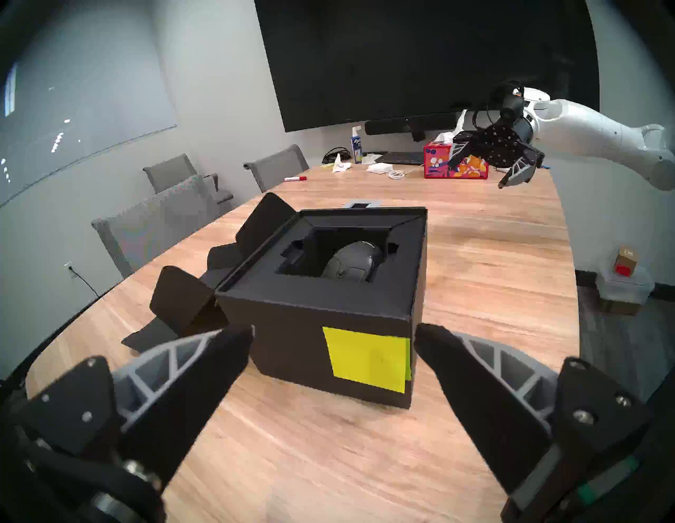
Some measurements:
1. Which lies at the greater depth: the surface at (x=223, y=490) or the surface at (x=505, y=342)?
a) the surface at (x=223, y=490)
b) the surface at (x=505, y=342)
b)
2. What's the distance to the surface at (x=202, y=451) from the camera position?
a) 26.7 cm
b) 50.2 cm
a)
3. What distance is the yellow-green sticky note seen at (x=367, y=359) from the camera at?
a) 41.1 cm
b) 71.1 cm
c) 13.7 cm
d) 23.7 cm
d)
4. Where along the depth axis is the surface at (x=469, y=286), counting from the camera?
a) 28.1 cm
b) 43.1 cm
b)
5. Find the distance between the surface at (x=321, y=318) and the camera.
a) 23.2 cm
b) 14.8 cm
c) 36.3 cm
a)
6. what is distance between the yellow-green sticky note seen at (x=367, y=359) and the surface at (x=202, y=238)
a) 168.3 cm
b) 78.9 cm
b)
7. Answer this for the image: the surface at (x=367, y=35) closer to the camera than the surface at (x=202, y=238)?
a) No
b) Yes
a)
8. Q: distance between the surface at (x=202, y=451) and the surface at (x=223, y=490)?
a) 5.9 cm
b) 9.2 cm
a)
